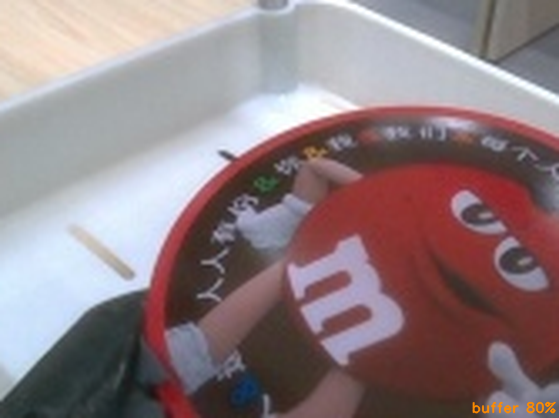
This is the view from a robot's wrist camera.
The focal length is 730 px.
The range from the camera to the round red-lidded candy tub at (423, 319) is 8.0 cm.
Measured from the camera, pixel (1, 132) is 23.9 cm away.
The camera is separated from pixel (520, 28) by 162.1 cm.
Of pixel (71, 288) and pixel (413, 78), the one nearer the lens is pixel (71, 288).
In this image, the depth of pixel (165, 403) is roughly 7.9 cm.
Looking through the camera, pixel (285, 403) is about 7.6 cm away.
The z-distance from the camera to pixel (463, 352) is 7.7 cm.
